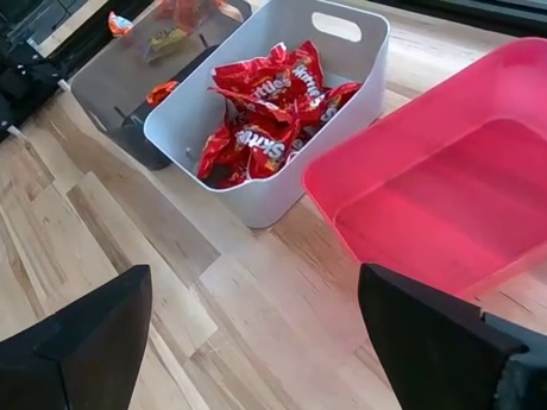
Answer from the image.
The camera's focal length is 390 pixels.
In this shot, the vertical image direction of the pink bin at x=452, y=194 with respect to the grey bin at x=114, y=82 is down.
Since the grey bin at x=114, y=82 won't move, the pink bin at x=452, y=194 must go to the left in the image to meet it.
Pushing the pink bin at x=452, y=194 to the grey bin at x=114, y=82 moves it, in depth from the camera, farther
